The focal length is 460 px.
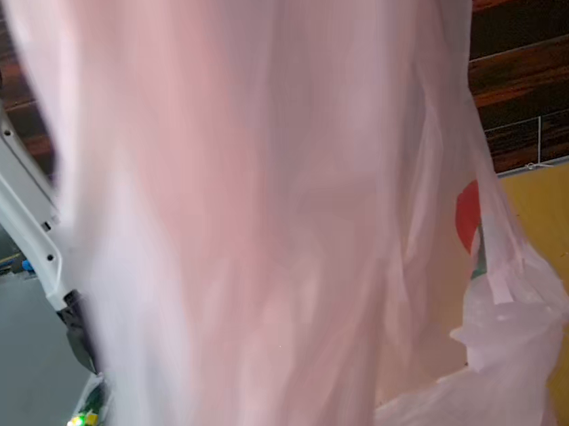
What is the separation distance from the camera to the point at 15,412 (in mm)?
568

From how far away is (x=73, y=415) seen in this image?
0.535 meters

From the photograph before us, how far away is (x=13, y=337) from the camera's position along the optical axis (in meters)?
0.685

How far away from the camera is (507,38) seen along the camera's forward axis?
0.630 meters

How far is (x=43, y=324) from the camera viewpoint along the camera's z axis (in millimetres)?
689

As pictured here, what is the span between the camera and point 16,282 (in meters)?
0.812

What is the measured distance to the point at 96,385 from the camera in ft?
1.841

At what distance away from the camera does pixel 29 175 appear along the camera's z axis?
41.0 centimetres
